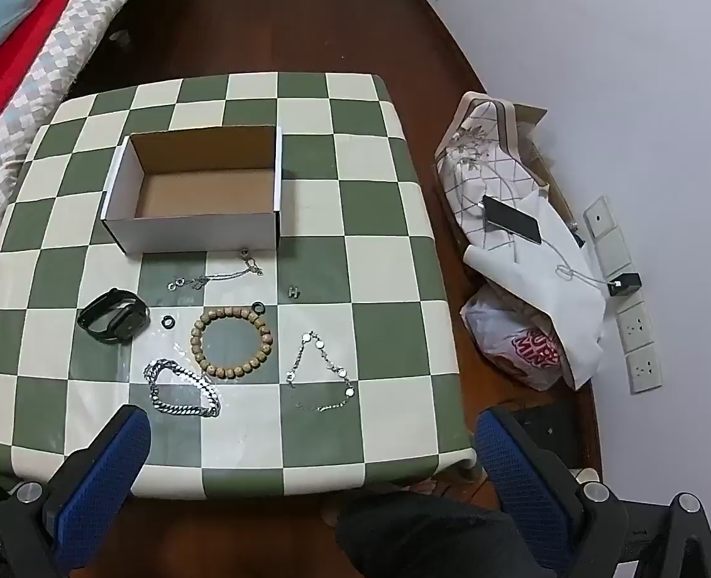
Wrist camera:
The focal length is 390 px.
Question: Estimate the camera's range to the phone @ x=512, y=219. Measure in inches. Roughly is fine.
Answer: about 32 inches

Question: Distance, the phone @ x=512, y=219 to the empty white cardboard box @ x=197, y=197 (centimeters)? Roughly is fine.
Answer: about 66 centimeters

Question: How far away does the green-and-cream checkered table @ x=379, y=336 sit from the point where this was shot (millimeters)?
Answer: about 396 millimeters

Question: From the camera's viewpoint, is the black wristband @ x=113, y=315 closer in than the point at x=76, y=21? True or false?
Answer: true

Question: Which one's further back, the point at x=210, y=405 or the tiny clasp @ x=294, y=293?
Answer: the tiny clasp @ x=294, y=293

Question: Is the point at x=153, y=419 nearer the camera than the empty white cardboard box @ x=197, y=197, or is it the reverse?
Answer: the point at x=153, y=419

